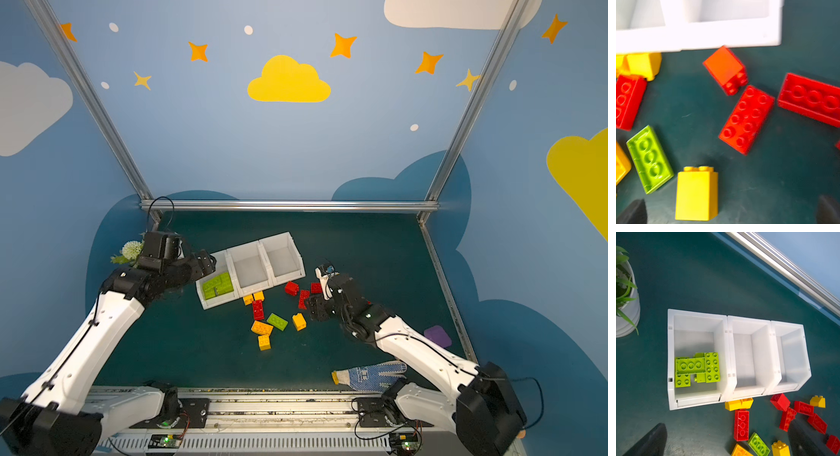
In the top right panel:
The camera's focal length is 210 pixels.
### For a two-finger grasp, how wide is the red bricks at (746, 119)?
approx. 0.034 m

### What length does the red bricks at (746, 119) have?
approx. 0.064 m

